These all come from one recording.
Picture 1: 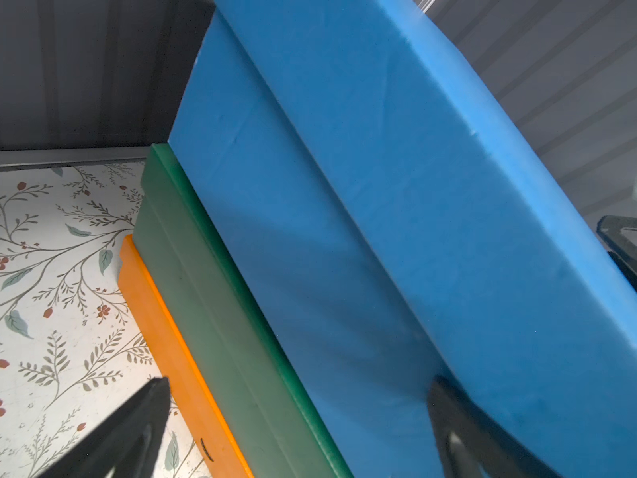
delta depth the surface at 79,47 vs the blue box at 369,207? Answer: Looks like 17.7 cm.
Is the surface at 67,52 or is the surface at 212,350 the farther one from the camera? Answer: The surface at 67,52 is the more distant one.
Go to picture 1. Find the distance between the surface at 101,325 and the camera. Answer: Roughly 28.1 cm from the viewpoint.
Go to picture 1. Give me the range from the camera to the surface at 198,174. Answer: I'd say 14.2 cm.
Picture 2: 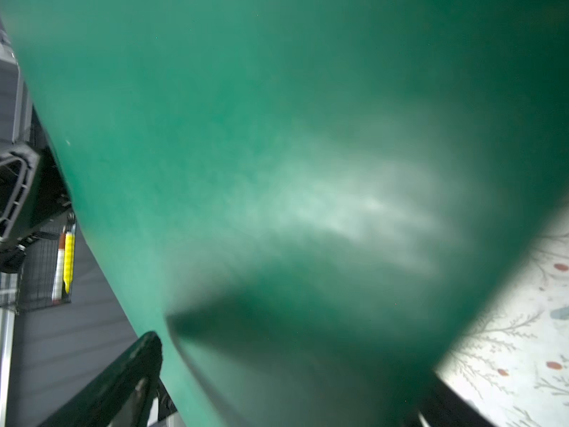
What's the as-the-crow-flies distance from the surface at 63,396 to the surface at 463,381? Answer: Looks like 82.6 cm.
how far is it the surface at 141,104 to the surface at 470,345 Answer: Roughly 33.4 cm in a straight line.
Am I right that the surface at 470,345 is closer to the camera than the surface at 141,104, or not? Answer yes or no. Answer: No
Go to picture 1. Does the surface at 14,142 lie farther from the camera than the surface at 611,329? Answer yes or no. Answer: Yes
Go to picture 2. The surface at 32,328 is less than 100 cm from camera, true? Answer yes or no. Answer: Yes
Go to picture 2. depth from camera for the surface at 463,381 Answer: Roughly 26.1 cm.
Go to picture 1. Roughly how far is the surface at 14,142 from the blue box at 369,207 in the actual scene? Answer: About 47.0 cm apart.
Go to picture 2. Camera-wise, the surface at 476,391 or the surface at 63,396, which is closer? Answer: The surface at 476,391 is nearer the lens.
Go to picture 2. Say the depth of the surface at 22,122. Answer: I'd estimate 59.3 cm.
